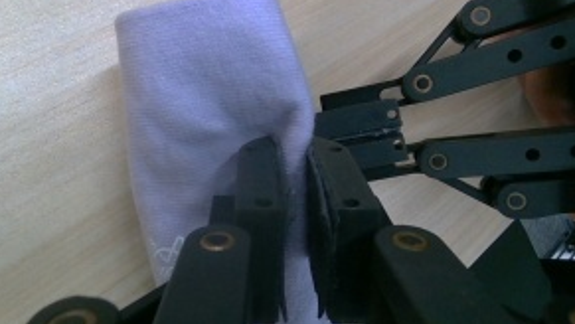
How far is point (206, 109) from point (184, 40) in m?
0.014

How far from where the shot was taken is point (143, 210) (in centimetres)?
9.5

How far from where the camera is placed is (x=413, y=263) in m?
0.066

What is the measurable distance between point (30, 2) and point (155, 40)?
6.1 cm

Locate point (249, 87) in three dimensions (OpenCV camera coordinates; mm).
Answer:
(-7, -14, 82)

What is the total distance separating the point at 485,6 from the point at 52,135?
122 millimetres

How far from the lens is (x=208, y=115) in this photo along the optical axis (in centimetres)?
8.4

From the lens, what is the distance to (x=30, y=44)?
11.1 cm

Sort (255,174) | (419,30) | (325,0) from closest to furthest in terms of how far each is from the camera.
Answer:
(255,174) → (325,0) → (419,30)

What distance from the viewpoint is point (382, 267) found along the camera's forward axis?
0.225ft

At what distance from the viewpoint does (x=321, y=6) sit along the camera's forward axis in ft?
0.521

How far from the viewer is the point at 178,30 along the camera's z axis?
0.251 ft

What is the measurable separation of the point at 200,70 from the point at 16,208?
0.072m

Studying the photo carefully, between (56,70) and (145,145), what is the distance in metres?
0.051

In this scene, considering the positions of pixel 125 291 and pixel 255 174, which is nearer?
pixel 255 174

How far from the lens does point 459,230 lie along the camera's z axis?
0.196m

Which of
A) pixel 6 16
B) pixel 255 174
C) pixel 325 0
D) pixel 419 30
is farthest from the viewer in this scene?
pixel 419 30

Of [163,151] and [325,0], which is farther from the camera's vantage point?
[325,0]

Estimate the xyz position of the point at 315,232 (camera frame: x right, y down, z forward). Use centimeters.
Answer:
(0.5, 1.4, 8.8)

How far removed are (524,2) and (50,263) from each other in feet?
0.473

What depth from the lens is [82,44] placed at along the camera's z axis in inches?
4.65

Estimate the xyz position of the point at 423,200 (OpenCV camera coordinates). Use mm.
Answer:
(56, 16, 186)

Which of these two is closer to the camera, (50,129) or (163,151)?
(163,151)
